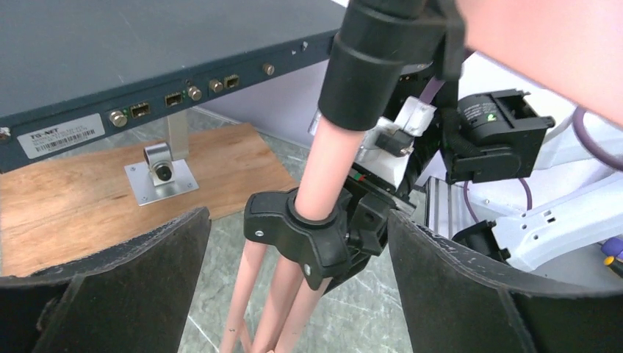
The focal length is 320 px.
[request] Need depth of the point at (x=326, y=195) from the camera. Answer in millimetres. Digits only.
[reply] 141
[request] need distance the point at (x=326, y=195) to the point at (x=159, y=209)
Answer in millimetres. Digits only.
[reply] 449
[request] The point at (x=77, y=282) vs the point at (x=372, y=318), which is nearer the lens?
[reply] point at (x=77, y=282)
[request] What is the distance between the camera and the point at (x=216, y=104) in millimetres? Digits only.
[reply] 776
[request] Any idea how far the point at (x=372, y=318) is from the point at (x=113, y=307) in millimetres? Digits only.
[reply] 451
[request] So how far away from us is the point at (x=229, y=193) in this picture in millimetres? Digits only.
[reply] 566
[request] The point at (x=113, y=307) closer than the point at (x=159, y=209)?
[reply] Yes
